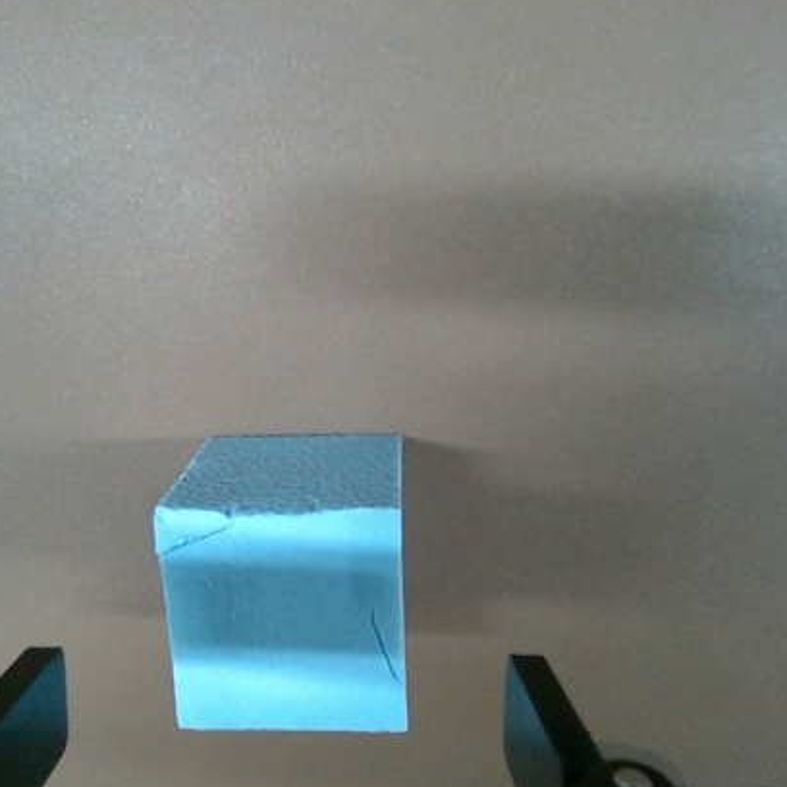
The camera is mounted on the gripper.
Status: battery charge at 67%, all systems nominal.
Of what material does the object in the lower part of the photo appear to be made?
It appears to be made of foam.
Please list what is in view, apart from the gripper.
A light blue block on a brownish-grey surface
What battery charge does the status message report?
The reported battery charge is 67%.
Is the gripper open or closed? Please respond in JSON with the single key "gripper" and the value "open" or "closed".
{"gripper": "open"}
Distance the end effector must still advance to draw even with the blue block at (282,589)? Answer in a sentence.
The along-axis distance from the fingertips to the blue block at (282,589) works out to 0.017m.
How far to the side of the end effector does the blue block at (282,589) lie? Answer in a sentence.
The side-to-side move that centers the gripper on the blue block at (282,589) is 0.002m to the left.
